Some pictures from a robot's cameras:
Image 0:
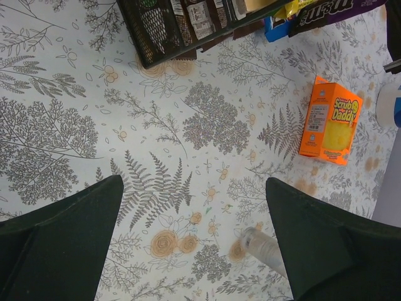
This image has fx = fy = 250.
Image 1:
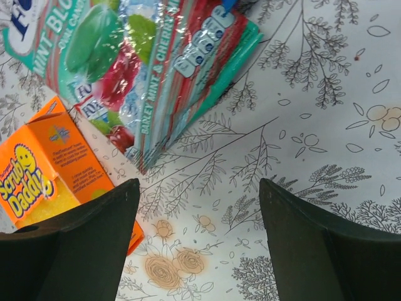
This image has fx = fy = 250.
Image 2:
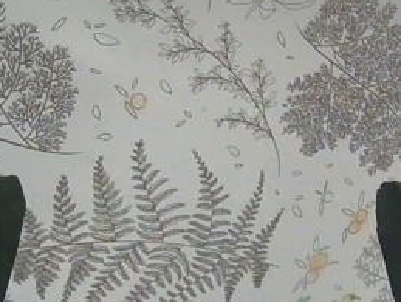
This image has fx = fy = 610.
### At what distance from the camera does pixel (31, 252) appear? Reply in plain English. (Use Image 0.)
The picture puts pixel (31, 252) at a depth of 69 mm.

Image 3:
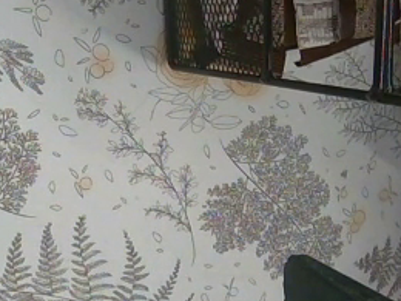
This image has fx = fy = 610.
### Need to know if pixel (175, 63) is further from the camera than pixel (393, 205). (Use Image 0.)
no

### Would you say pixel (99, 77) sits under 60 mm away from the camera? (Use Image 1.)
no

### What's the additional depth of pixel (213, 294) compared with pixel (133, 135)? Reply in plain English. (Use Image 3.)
Along the optical axis, pixel (213, 294) is offset behind pixel (133, 135) by 52 mm.

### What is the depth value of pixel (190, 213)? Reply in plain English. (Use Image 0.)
Pixel (190, 213) has a depth from the camera of 350 mm.

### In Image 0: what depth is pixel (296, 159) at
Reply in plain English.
Along the camera's viewing axis, pixel (296, 159) is 459 mm out.

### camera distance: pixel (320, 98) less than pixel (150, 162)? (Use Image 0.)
no

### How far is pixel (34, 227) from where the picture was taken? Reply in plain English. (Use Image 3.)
Pixel (34, 227) lies at roughly 325 mm from the camera.

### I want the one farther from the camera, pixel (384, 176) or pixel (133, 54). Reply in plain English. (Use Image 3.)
Between pixel (384, 176) and pixel (133, 54), the object deeper in the scene is pixel (384, 176).

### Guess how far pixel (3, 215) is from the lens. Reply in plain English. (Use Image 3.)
Measured from the camera, pixel (3, 215) is 315 mm away.

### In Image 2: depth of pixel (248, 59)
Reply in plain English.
From the lens, pixel (248, 59) is about 287 mm away.

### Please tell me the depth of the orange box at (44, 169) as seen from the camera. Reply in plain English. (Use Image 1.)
The orange box at (44, 169) lies at roughly 193 mm from the camera.

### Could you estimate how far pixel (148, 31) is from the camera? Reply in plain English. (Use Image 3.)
Pixel (148, 31) appears at a camera distance of 332 mm.

